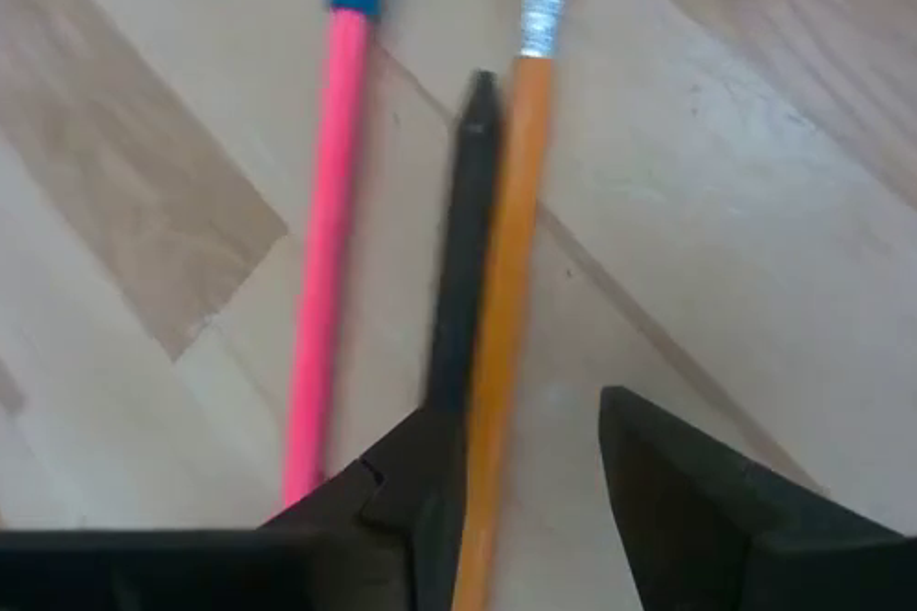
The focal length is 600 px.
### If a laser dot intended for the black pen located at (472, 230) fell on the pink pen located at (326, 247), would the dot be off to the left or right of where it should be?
left

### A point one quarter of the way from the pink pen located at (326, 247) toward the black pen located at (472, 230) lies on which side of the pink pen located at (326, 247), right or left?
right

